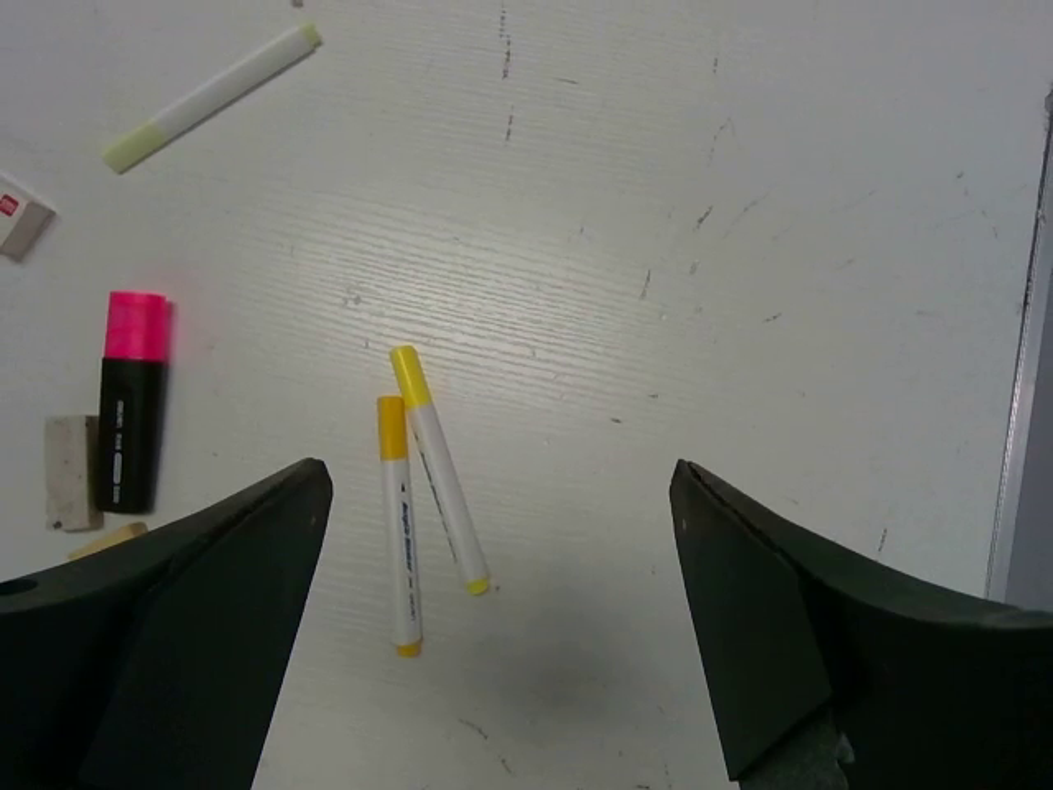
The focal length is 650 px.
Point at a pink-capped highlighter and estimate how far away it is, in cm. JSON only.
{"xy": [140, 316], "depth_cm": 30.3}
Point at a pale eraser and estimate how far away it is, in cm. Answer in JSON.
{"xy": [68, 435], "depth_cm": 30.3}
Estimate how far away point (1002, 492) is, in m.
0.31
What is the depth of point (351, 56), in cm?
32.5
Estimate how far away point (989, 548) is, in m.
0.31
